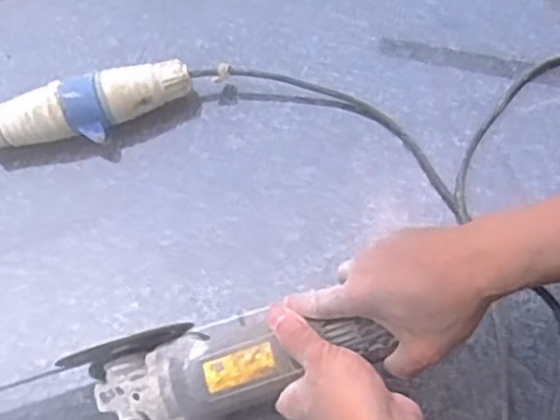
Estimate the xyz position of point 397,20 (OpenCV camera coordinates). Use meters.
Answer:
(0.121, -0.194, 0.727)

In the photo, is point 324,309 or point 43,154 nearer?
point 324,309

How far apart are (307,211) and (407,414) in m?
0.249

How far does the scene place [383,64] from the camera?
71.0 cm

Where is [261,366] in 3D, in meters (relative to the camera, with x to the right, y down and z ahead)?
(-0.013, 0.114, 0.528)

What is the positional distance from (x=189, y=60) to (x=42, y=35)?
156mm

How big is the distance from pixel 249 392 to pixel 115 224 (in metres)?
0.227

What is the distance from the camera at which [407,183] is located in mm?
662

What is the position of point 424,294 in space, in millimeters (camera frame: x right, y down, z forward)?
(93, 54, 456)

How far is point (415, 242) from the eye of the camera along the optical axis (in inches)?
18.53

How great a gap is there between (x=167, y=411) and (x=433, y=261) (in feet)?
0.755

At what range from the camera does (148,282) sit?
0.660 m

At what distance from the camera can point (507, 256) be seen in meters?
0.433

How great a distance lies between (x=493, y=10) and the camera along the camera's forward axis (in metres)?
0.719

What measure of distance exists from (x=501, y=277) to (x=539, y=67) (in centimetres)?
33.5

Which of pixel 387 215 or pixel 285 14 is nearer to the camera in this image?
pixel 387 215

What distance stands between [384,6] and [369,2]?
1.7cm

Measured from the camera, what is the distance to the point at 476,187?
656 mm

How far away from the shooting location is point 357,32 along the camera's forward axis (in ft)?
2.380

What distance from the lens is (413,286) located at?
1.504 ft

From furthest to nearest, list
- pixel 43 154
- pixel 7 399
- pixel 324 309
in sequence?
pixel 43 154 → pixel 7 399 → pixel 324 309

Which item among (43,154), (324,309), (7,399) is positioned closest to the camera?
(324,309)
